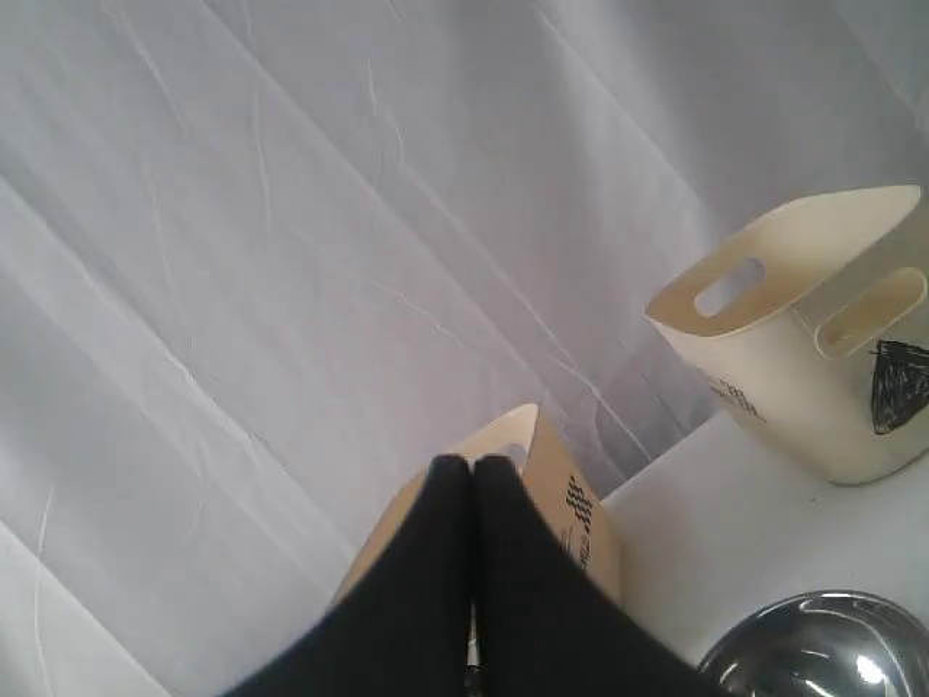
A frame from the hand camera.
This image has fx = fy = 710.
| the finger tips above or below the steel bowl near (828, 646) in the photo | Above. |
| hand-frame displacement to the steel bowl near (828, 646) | 0.167 meters right, 0.187 meters down, 0.157 meters forward. |
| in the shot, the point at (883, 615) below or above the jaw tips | Below. |
